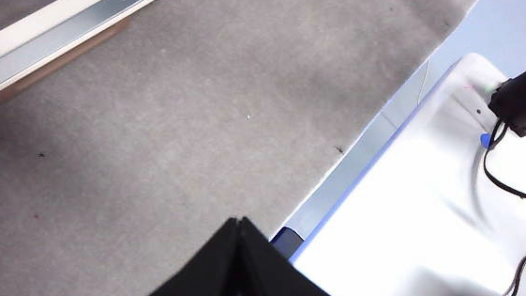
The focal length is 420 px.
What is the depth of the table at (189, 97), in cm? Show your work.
Physical span ≈ 23.0 cm
Opposite edges: (124, 29), (294, 208)
Apparent span = sqrt((294 - 124)^2 + (208 - 29)^2) = 247 px
Depth = focal length * physical span / apparent span = 420 * 23.0 / 247 = 39.1 cm
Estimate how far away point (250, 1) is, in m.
0.454
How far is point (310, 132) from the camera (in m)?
0.421
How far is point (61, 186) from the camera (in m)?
0.338
